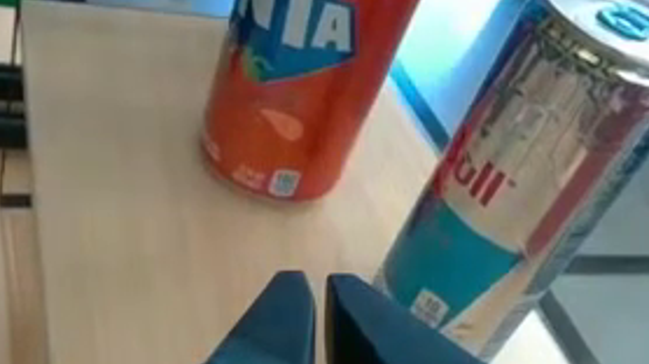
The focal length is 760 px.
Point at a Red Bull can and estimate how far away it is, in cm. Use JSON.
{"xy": [605, 61], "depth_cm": 19.5}
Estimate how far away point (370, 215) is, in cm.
33.1
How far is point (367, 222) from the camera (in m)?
0.328
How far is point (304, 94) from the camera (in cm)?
28.4
